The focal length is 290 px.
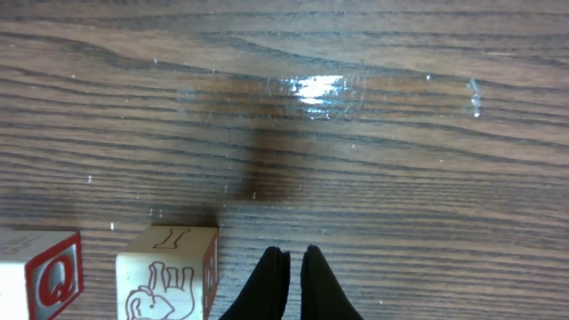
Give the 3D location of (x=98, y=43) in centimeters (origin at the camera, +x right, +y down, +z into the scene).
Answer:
(-7.7, -4.9, 11.8)

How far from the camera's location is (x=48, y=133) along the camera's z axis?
0.399 feet

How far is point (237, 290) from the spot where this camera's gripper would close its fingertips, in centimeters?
5.2

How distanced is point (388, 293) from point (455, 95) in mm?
96

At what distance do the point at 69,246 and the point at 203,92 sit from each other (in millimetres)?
86

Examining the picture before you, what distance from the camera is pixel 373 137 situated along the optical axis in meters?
0.13

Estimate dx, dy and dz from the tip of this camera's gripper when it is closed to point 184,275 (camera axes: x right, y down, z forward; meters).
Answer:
(-0.035, 0.007, 0.006)

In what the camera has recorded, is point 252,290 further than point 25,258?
No

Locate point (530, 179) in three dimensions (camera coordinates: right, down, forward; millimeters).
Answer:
(113, 8, 132)

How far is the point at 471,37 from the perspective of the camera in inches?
4.85

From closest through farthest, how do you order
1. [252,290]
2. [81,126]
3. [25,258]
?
[252,290] < [25,258] < [81,126]

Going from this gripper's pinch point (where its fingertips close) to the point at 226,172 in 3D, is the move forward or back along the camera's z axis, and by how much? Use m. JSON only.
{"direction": "forward", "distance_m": 0.032}

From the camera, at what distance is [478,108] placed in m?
0.13

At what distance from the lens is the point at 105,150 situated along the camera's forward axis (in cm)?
12.4

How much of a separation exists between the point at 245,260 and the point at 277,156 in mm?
50

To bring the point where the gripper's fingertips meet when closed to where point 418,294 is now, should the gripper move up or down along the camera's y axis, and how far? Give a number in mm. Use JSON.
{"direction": "down", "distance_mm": 31}

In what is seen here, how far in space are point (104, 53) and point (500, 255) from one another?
200 mm

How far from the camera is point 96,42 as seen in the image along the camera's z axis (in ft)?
0.39

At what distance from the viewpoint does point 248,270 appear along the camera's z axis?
13.3 centimetres

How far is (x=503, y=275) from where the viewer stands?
5.44 inches

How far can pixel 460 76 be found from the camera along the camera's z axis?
12.5cm

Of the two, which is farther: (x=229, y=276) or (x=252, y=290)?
(x=229, y=276)

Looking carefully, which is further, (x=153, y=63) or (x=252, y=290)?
(x=153, y=63)

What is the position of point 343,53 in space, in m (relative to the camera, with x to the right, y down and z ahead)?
(0.025, -0.045, 0.122)

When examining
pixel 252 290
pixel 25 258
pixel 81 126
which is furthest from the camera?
pixel 81 126

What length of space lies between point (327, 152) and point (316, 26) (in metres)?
0.05

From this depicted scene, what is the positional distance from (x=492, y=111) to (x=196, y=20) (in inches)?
5.27
